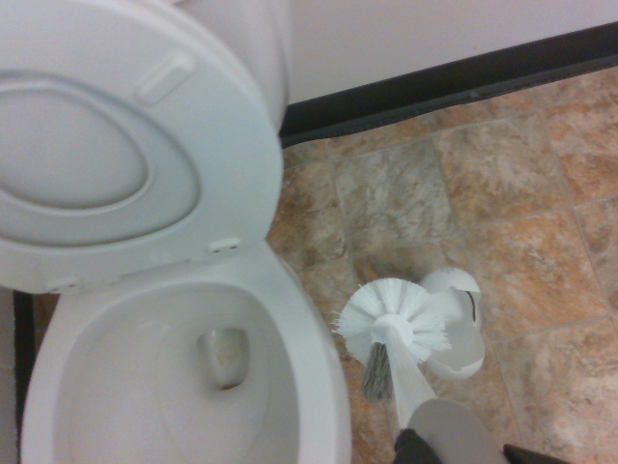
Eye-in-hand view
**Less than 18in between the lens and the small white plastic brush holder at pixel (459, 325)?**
no

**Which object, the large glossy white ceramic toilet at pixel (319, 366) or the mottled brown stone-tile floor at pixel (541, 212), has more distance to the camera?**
mottled brown stone-tile floor

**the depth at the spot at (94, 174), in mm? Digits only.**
512

